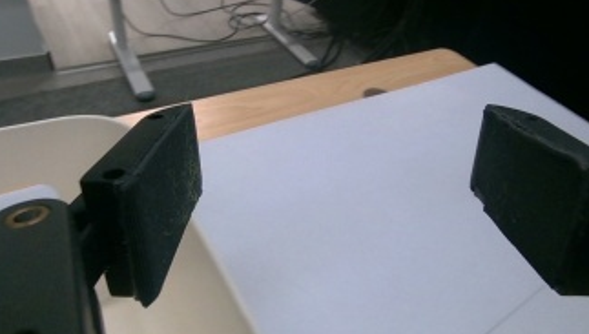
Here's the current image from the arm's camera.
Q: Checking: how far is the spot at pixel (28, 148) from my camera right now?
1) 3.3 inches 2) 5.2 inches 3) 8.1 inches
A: 3)
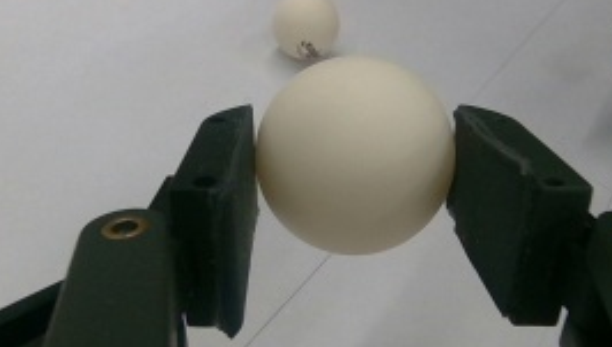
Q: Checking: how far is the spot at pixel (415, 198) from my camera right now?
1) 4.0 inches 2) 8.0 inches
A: 1)
